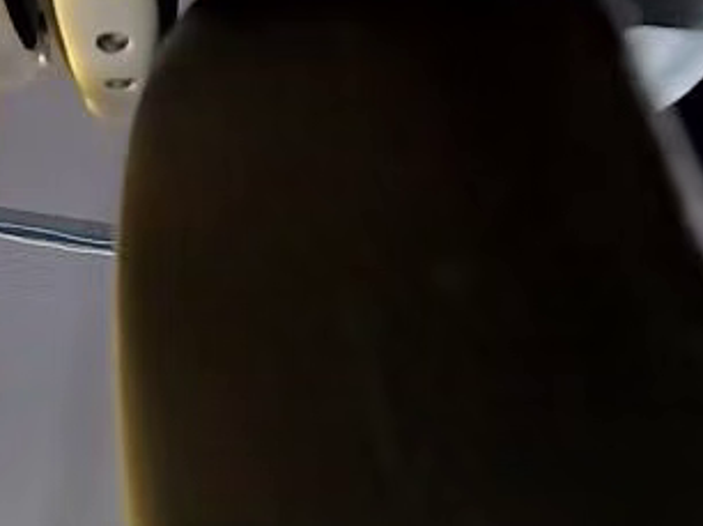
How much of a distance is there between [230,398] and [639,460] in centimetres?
3.2

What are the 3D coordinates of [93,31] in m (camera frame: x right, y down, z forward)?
(-0.037, -0.034, 0.094)

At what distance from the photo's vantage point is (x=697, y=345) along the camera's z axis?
4.8cm

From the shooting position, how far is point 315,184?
6.3 centimetres

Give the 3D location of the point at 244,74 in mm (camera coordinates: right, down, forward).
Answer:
(-12, -21, 74)

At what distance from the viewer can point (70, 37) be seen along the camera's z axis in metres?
0.096

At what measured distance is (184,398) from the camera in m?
0.068

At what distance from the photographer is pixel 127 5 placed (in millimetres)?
92

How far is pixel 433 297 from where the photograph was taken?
5.5 cm

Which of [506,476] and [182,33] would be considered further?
[182,33]

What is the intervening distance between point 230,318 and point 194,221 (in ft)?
0.042

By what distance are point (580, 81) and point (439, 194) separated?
1.2 cm

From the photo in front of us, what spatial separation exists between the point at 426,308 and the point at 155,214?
0.123 ft

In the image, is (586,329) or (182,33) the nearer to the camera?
(586,329)

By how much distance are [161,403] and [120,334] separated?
14 millimetres

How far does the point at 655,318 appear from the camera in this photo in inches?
1.94

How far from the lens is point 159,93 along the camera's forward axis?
0.087m

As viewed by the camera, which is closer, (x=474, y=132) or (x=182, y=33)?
(x=474, y=132)

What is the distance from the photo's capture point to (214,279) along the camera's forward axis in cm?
6.7

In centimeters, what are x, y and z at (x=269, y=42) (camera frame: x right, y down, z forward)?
(-0.9, -2.4, 7.2)
